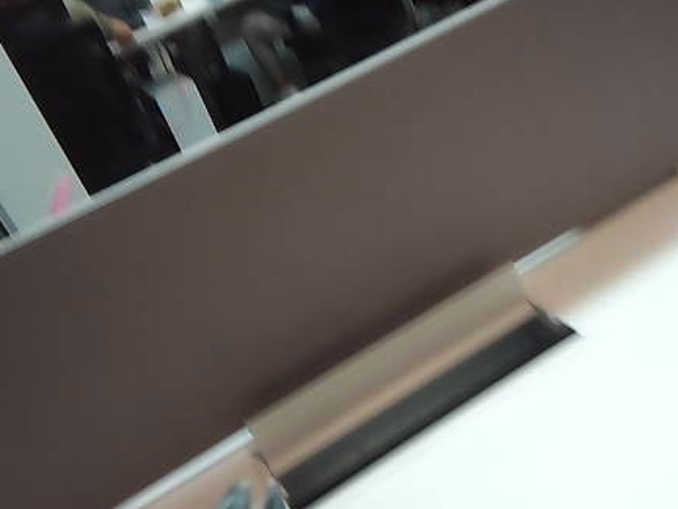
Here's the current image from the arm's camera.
### Work out how far the spot at pixel (443, 211) is from the spot at pixel (229, 247). Give it in millimeters. A rough figure will do. Digits only.
265

### Work out how far the spot at pixel (51, 324) is from the camera's viewpoint. Give it in millimeters. A rough figure will do. Digits only.
692

### From where the camera is, is the spot at pixel (21, 14) the more distant one compared to the spot at pixel (222, 85)? Reply YES or NO.
NO

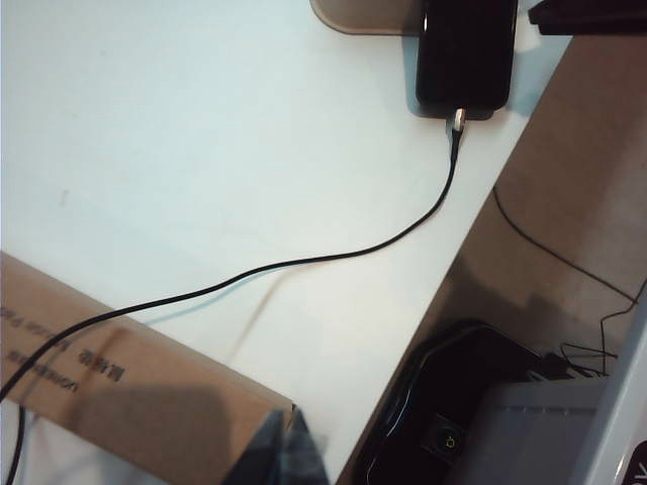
### Work out how far the spot at pixel (432, 256) is from the spot at pixel (606, 327). Give it in millimeters. A rough figure will do. Digits only.
973

### Work out how far the spot at pixel (442, 42) is from the camera's viewpoint. Give it in millimeters. A rough figure will do. Digits only.
384

### From where the camera is, is the spot at pixel (509, 229) the more distant one compared to the spot at pixel (203, 65)? Reply YES or NO.
YES

